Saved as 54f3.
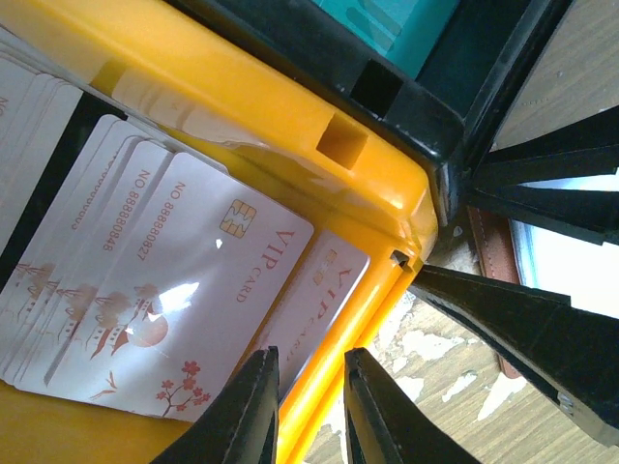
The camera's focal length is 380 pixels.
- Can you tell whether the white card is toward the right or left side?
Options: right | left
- left
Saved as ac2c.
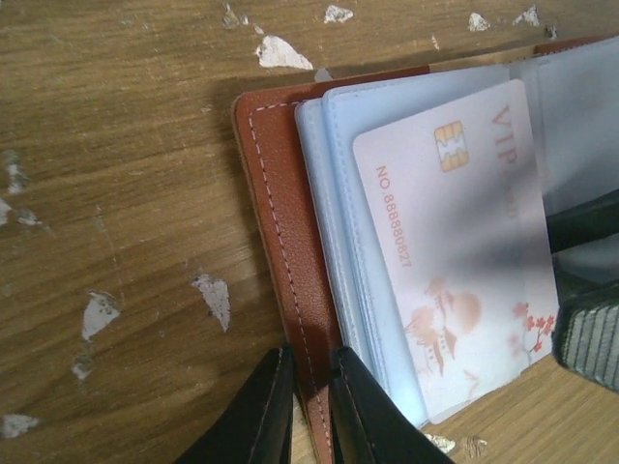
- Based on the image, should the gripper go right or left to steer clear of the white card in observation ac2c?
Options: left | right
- left
